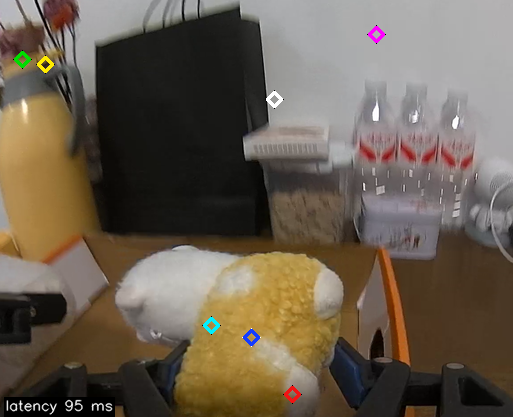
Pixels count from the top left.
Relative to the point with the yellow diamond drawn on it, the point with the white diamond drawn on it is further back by 15.5 centimetres.
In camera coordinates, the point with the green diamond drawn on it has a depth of 33.2 centimetres.
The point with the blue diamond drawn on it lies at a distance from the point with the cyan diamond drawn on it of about 1.5 centimetres.
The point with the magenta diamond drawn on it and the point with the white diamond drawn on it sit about 19.5 centimetres from each other.
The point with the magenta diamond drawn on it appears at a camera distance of 43.5 centimetres.
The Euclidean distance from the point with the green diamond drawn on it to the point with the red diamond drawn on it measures 48.9 centimetres.
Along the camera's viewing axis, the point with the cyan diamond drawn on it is 10.3 centimetres out.
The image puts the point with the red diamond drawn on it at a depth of 8.2 centimetres.
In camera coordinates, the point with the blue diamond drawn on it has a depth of 9.5 centimetres.
